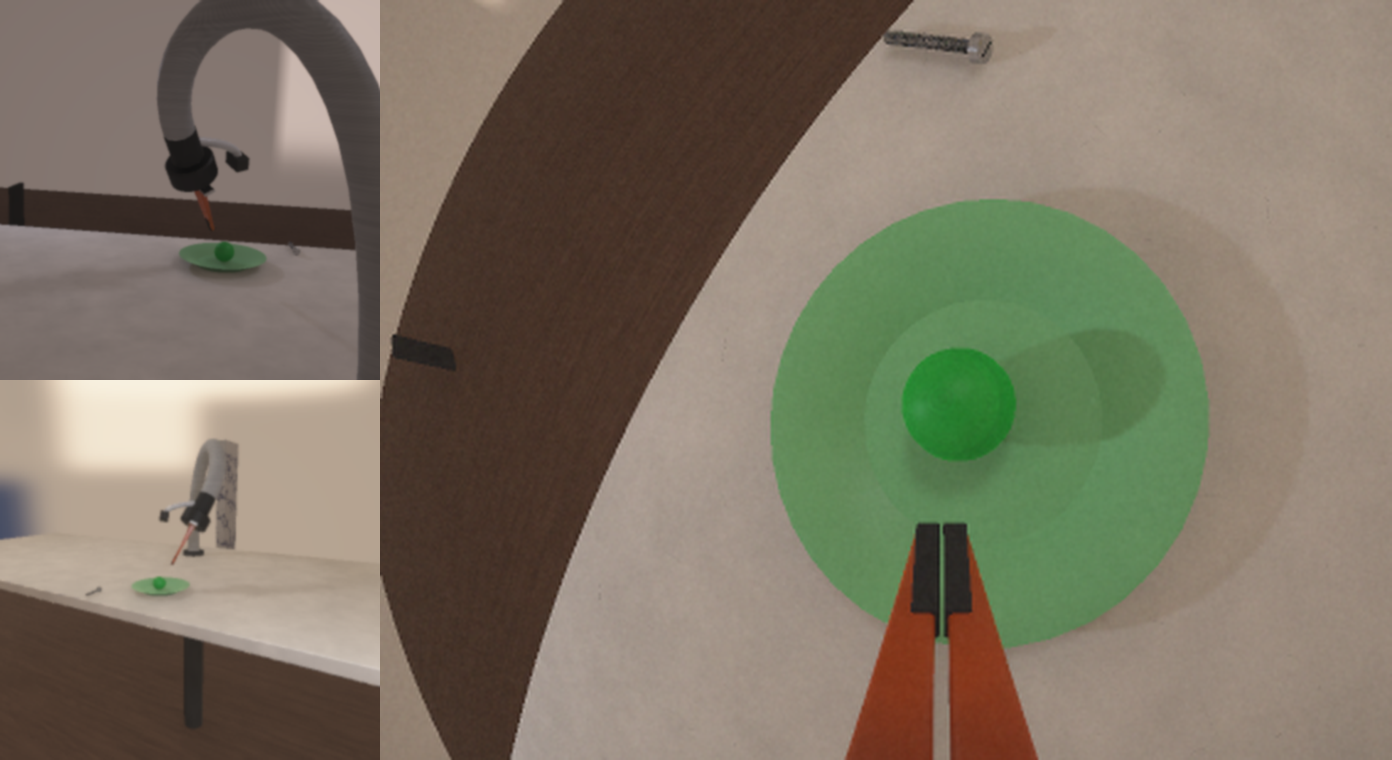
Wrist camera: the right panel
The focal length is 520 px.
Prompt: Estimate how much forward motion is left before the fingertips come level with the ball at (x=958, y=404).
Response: About 1.7 in along the axis.

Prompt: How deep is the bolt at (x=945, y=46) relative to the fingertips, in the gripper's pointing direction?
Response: 6.0 in ahead.

